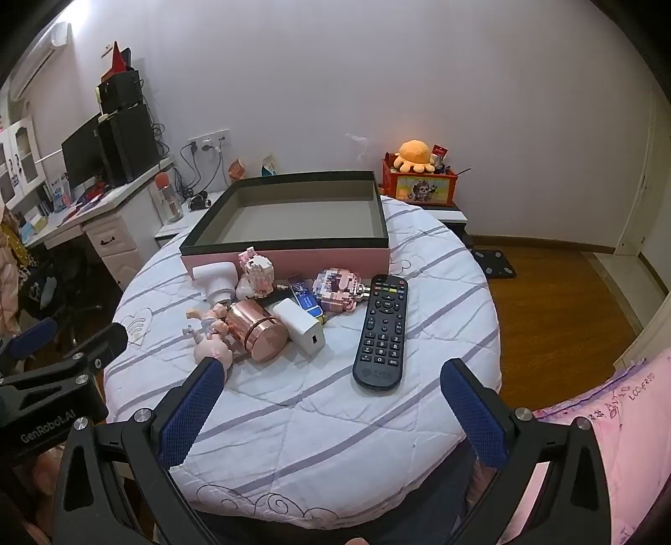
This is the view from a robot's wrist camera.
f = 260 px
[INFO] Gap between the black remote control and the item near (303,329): 3.5 centimeters
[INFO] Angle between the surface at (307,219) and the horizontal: 1°
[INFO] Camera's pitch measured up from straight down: 48°
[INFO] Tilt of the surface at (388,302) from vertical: 87°
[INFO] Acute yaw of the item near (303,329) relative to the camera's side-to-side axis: 43°
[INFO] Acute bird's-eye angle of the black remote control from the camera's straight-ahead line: 16°
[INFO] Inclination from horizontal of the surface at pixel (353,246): 79°
